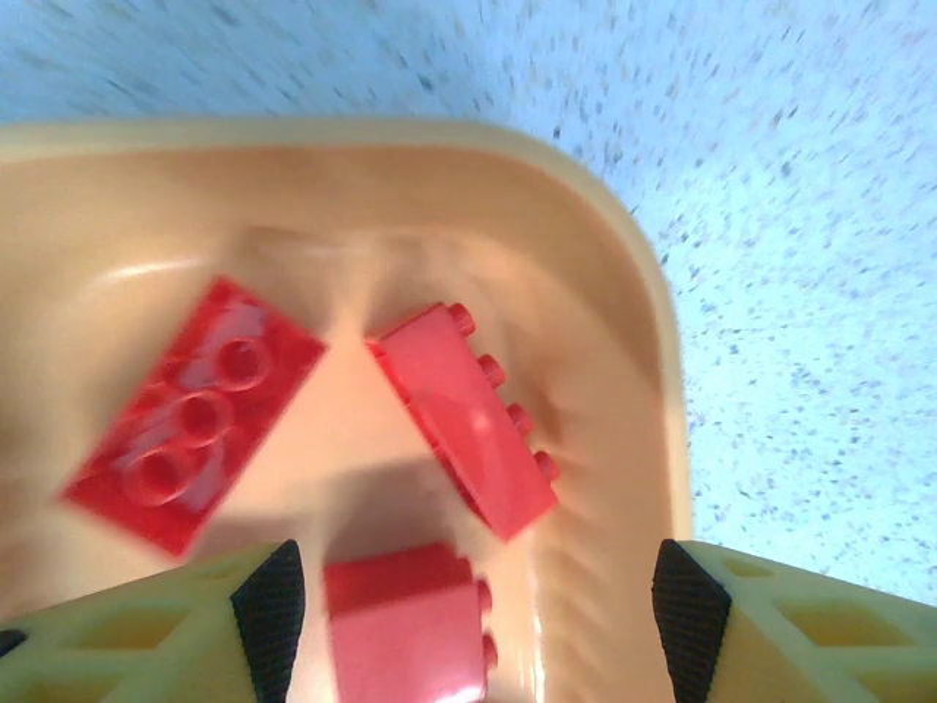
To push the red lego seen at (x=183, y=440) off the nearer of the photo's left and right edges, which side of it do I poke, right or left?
Right.
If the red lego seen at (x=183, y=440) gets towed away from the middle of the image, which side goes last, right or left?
Right.
